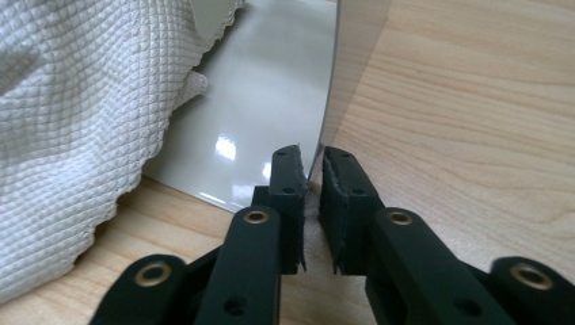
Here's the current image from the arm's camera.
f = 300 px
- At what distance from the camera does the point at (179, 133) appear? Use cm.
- About 12.9 cm.
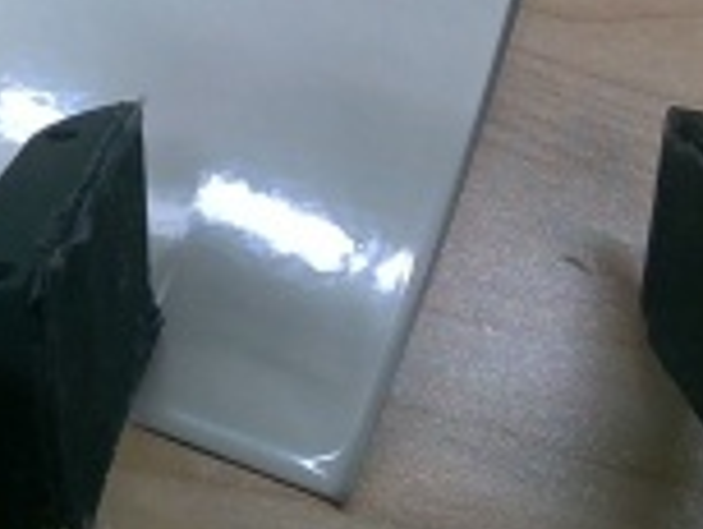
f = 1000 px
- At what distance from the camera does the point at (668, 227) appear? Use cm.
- About 9.4 cm.
